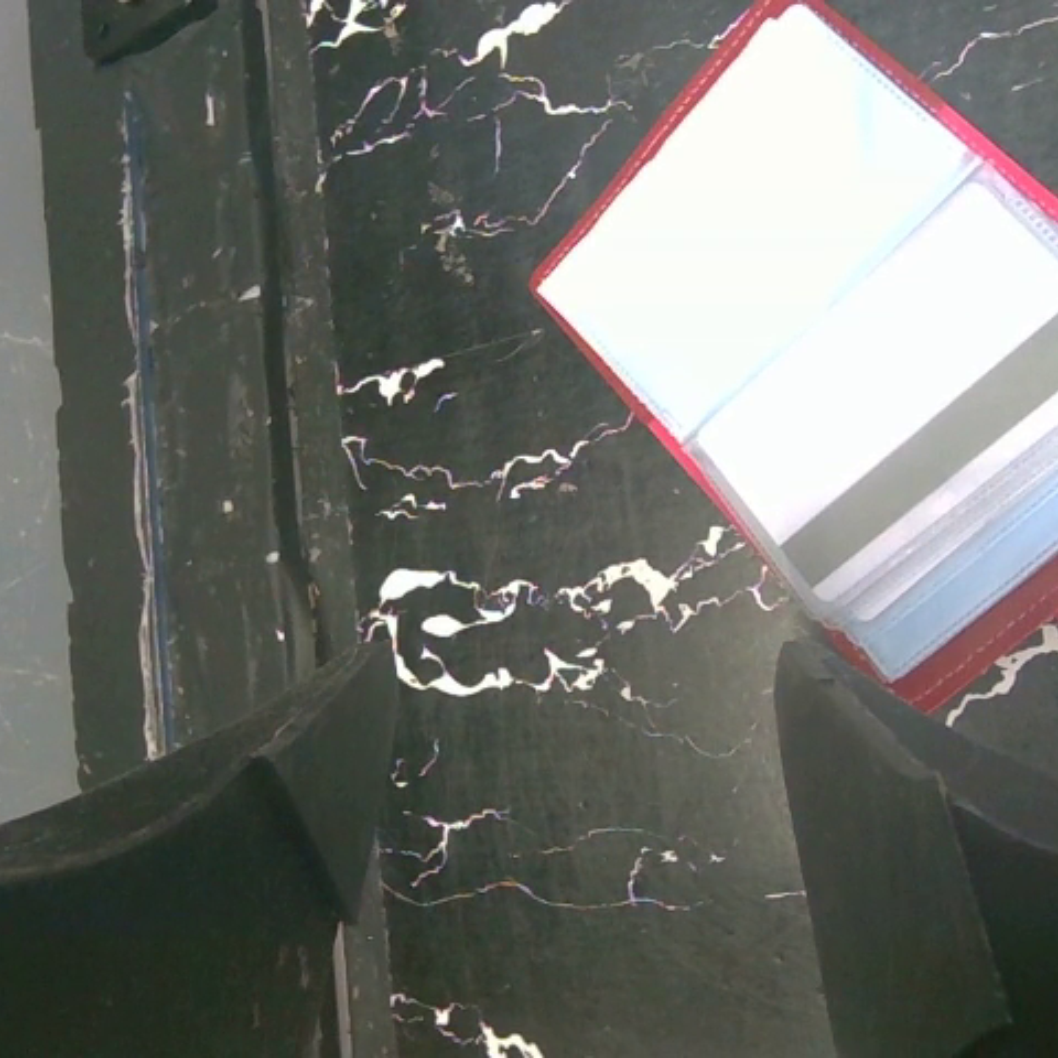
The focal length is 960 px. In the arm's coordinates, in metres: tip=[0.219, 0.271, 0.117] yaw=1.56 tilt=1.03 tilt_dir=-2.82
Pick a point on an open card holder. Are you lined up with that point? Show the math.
Open card holder: pixel (907, 353)
Going straight down, the gripper lands at: (782, 638)
Offset right in the picture: about 0.035 m
Offset up in the picture: about 0.065 m
Picture right, in the arm's axes = (cos(yaw), sin(yaw)) = (cos(1.56), sin(1.56)) = (0.011, 1.000)
Picture up, in the arm's axes = (-sin(yaw), cos(yaw)) = (-1.000, 0.011)
Move = offset right * picture right + offset up * picture up = 0.035 * (0.011, 1.000) + 0.065 * (-1.000, 0.011) = (-0.065, 0.036) m
New position = tip + move = (0.219, 0.271) + (-0.065, 0.036) = (0.154, 0.307) m
Distance to move = sqrt((-0.065)^2 + 0.036^2) = 0.074 m
Lined up (within 0.02 m)? 0.074 >= 0.02, so no
